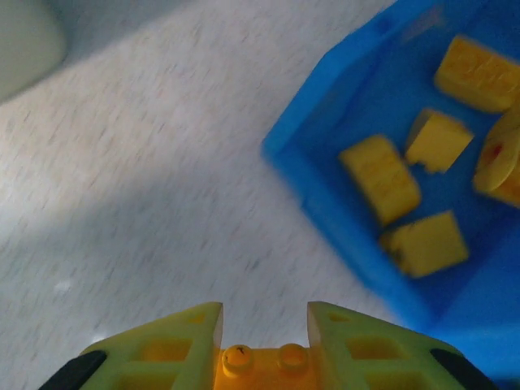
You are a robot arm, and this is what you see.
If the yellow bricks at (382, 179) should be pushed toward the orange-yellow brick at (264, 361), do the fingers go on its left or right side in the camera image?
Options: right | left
right
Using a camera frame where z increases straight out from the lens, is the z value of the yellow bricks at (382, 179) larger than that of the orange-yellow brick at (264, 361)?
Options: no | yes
yes
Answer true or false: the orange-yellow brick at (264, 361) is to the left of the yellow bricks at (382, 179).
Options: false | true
true
